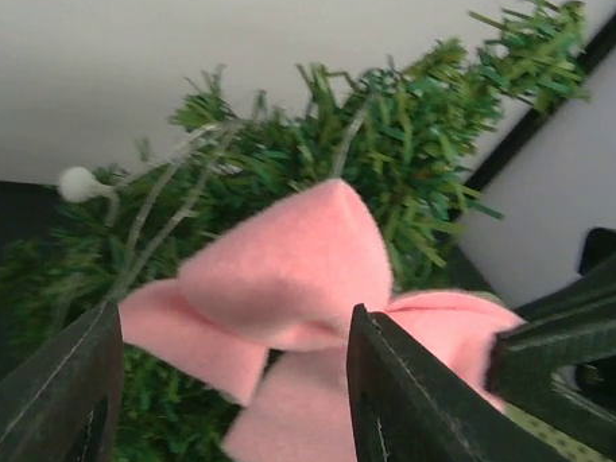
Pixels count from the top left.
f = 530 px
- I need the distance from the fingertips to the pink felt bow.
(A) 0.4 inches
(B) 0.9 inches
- (B) 0.9 inches
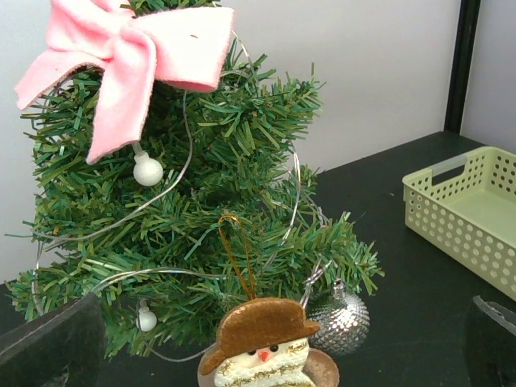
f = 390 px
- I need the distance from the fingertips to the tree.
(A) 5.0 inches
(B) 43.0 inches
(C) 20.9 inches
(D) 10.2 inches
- (A) 5.0 inches
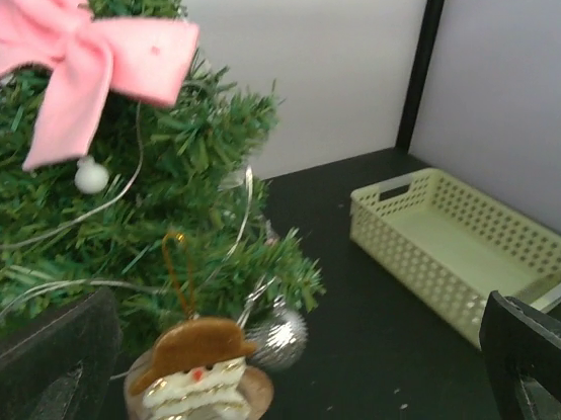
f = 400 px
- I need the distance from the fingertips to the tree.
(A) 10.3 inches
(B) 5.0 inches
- (B) 5.0 inches
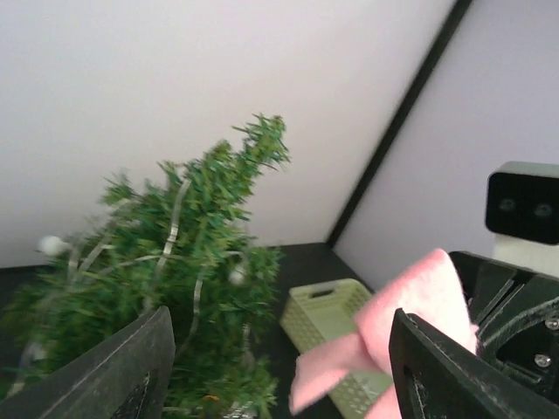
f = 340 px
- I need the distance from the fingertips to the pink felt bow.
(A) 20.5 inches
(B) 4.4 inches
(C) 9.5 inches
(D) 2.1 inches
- (D) 2.1 inches
